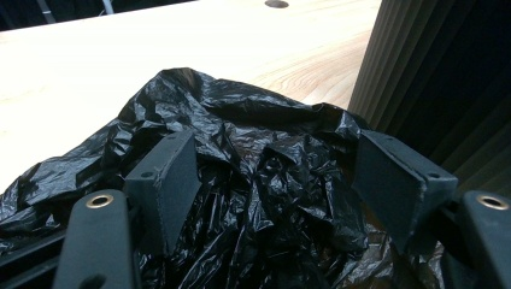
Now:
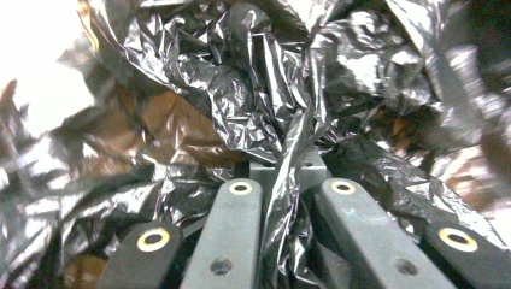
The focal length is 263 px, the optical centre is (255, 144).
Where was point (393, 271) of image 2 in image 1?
out of view
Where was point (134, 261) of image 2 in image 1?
on the gripper
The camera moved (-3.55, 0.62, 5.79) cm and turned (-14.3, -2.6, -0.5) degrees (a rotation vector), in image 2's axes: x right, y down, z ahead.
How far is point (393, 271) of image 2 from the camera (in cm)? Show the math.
Same point in image 1: out of view, so can't triangulate
Depth ≈ 4.9 cm
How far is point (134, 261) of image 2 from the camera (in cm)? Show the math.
Same point in image 1: it moves with the camera, so can't triangulate
Depth ≈ 5.3 cm
